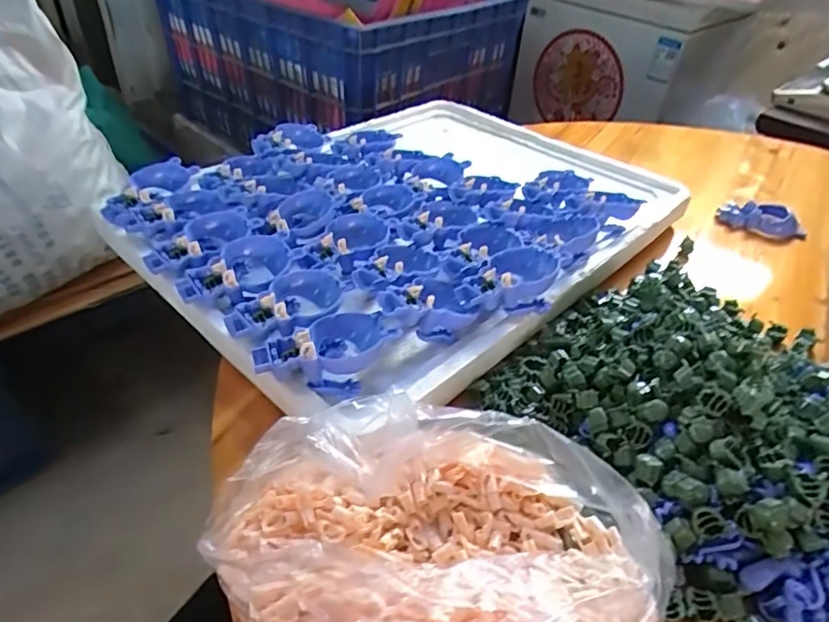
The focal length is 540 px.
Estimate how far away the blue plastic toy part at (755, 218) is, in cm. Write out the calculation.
Edges: (715, 218), (805, 232)
Physical span ≈ 11.6 cm
Span in pixels = √((805 − 715)² + (232 − 218)²) = 91 px
Distance = focal length × physical span ÷ span in pixels = 540 × 11.6 ÷ 91 = 68.8 cm
